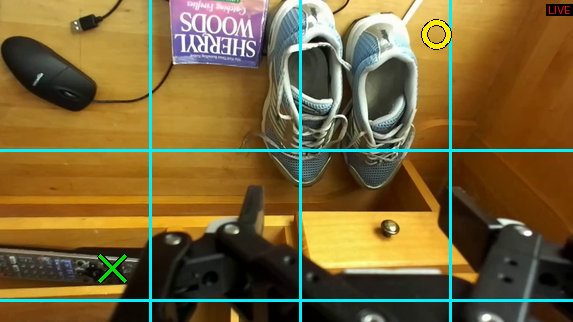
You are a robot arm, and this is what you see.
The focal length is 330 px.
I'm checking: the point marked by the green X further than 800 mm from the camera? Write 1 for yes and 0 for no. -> 0
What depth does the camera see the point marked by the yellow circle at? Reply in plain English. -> Roughly 454 mm from the viewpoint.
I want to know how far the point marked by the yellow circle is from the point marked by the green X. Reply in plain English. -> They're about 512 mm apart.
